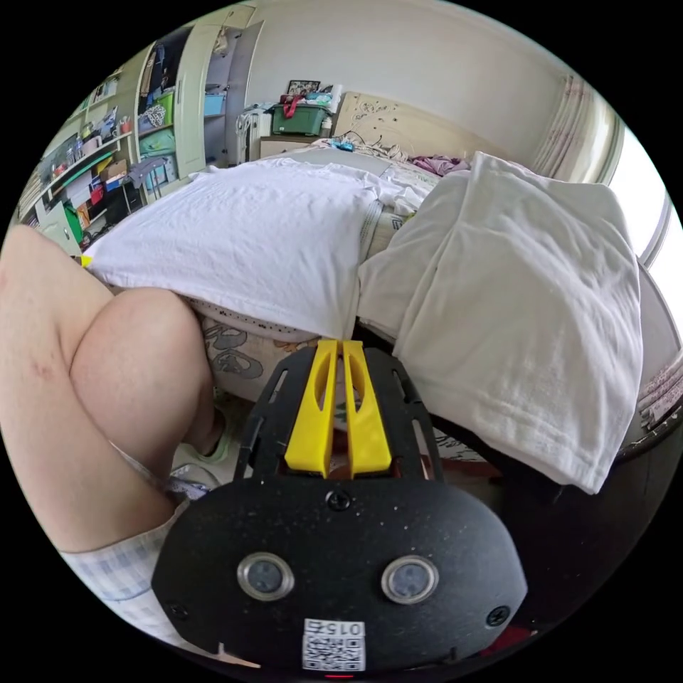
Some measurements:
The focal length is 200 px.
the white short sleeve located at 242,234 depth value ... 25.1 cm
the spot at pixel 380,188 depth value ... 42.2 cm
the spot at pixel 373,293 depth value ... 19.3 cm
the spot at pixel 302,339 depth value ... 21.0 cm
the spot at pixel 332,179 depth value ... 46.1 cm
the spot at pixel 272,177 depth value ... 41.1 cm
